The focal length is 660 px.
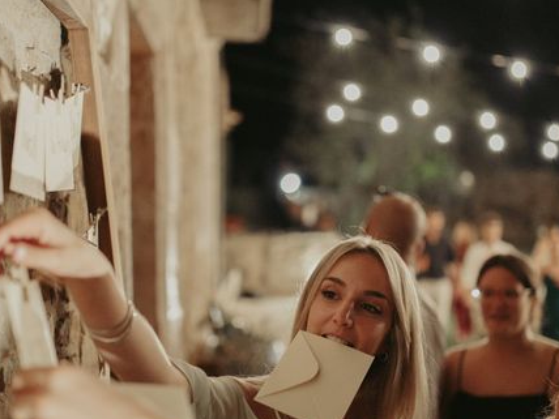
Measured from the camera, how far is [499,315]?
2971mm

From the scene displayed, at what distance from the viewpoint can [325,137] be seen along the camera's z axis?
2125 centimetres

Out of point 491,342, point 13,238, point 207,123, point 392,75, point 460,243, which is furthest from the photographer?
point 392,75

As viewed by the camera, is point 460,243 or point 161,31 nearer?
point 161,31

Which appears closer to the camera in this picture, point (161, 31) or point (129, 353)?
point (129, 353)

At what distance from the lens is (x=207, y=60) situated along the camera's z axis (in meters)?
8.14

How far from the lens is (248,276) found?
11428 millimetres

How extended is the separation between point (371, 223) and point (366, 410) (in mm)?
1727

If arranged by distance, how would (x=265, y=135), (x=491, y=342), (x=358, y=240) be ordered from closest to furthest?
(x=358, y=240), (x=491, y=342), (x=265, y=135)

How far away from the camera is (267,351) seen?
6065 mm

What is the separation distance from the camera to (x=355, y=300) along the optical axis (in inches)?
70.9

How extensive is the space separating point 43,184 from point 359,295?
887 mm

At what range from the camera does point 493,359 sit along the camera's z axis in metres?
2.85

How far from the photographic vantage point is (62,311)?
1.55 metres

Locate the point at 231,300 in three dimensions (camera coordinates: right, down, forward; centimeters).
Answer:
(-66, 126, 900)

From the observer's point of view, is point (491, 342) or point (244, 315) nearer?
point (491, 342)

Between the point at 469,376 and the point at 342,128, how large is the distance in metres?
18.4

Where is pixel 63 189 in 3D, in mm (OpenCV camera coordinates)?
(-482, -43, 1470)

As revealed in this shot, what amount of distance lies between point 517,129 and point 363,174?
18.3 feet

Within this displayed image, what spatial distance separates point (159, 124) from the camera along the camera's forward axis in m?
3.78

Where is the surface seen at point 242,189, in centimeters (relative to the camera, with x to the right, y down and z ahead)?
(-159, -82, 2821)

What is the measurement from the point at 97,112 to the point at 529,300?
2.27m

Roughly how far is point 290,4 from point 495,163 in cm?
878
